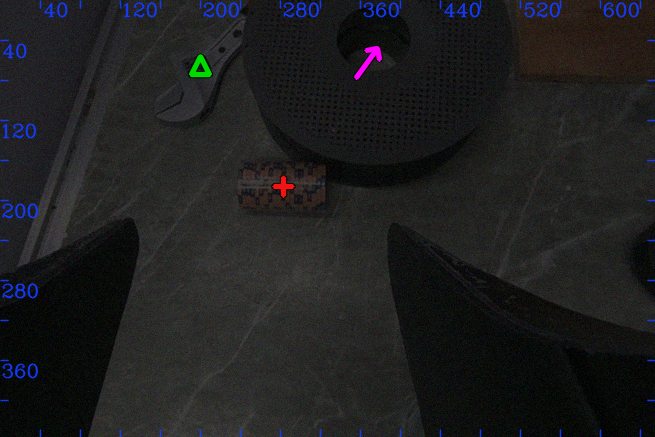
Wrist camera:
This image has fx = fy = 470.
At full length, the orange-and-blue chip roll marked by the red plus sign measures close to 3 inches.
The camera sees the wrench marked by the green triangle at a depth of 17 inches.
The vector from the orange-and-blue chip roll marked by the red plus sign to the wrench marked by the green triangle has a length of 6 inches.
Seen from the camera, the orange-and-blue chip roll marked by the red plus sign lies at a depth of 14 inches.
